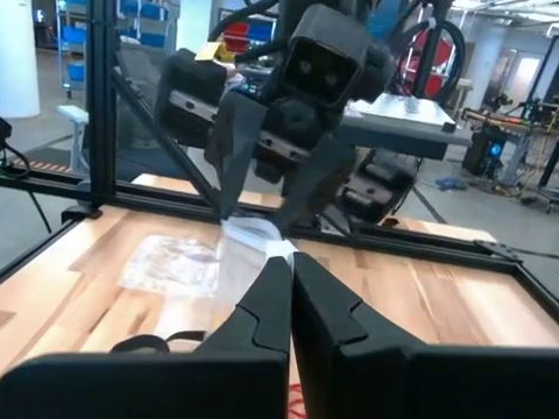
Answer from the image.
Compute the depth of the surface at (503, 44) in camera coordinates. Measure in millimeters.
~4425mm
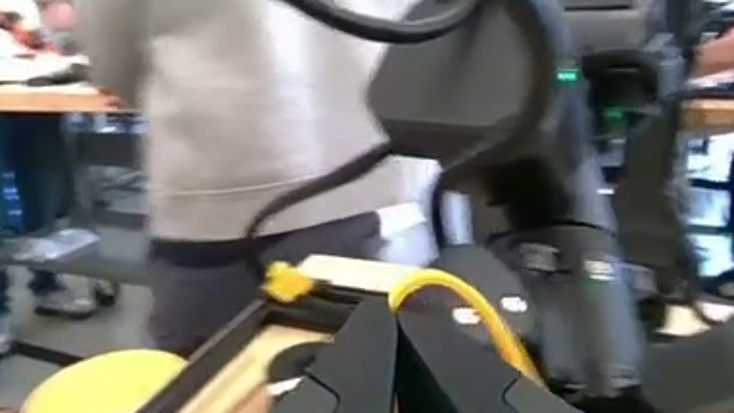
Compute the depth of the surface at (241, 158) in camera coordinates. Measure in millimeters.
~742mm
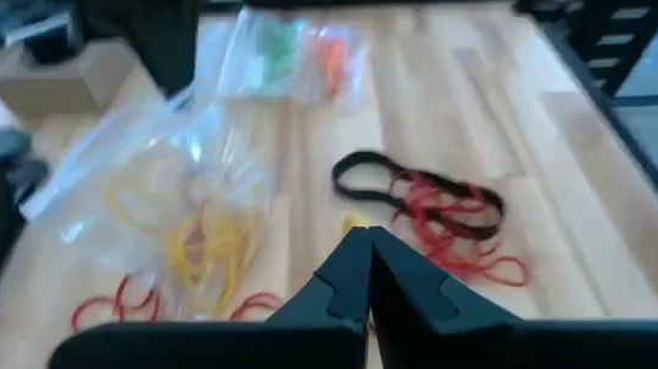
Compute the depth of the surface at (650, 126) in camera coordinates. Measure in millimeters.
~1471mm
